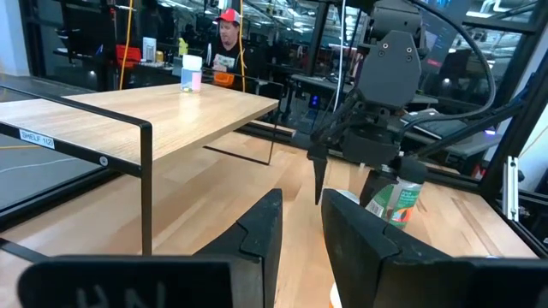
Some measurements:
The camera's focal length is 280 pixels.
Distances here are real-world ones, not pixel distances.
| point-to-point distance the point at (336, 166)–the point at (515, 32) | 2.96 m |
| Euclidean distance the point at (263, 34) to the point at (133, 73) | 1.33 m |
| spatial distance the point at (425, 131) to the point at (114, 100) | 0.94 m |
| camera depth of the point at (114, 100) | 0.38 m |
